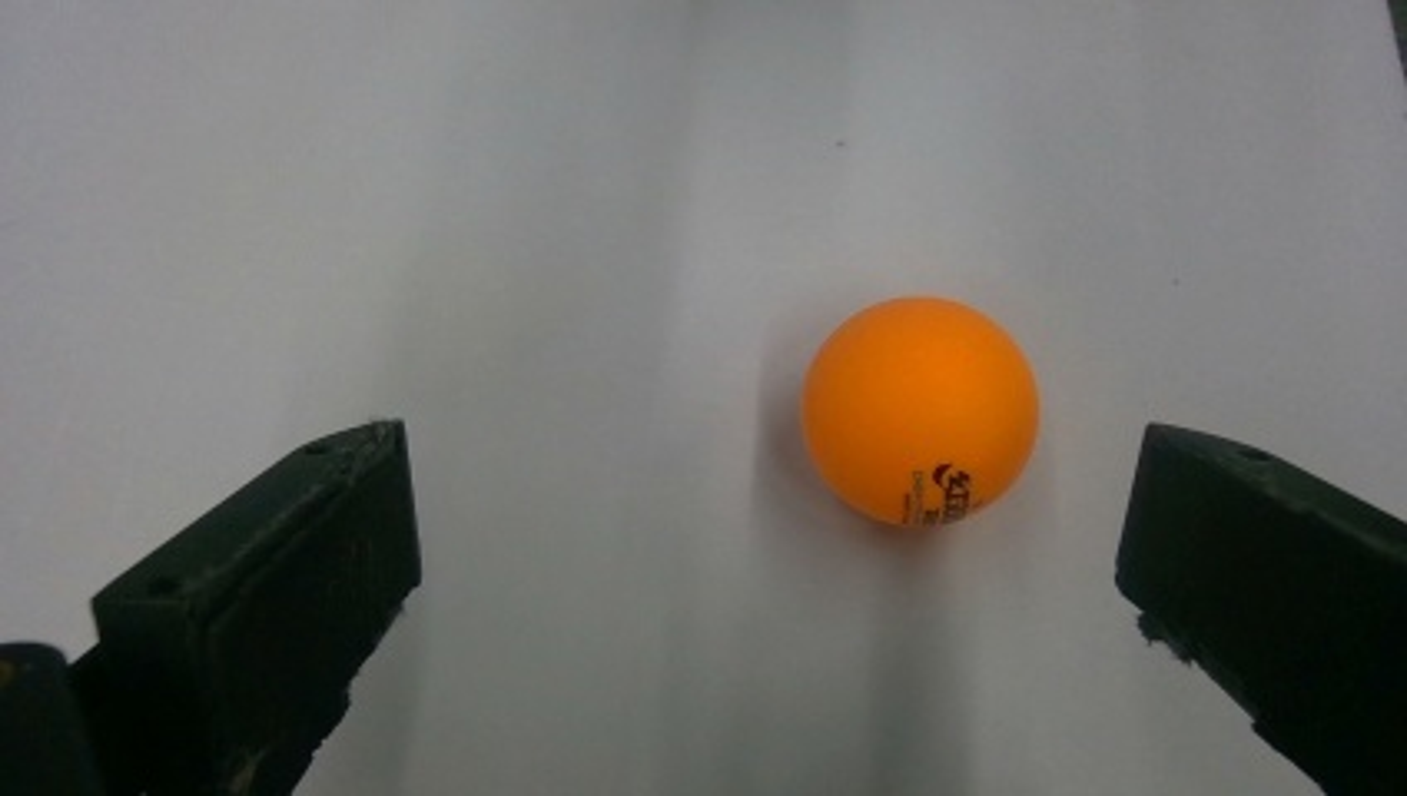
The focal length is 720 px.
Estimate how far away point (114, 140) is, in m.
0.202
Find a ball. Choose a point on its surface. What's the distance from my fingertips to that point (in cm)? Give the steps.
Where the fingertips would meet: pixel (768, 439), depth ≈ 11.2 cm
Ball: pixel (920, 409), depth ≈ 11.4 cm
Ahead = object depth - fingertip depth = 11.4 - 11.2 = 0.2 cm
Right of the fingertips ≈ 2.4 cm
Down from the fingertips ≈ -0.5 cm
Distance = √(ahead² + right² + down²) = √(0.2² + 2.4² + (-0.5)²) = 2.5 cm
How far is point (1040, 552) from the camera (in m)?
0.138
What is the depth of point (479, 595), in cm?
15.0
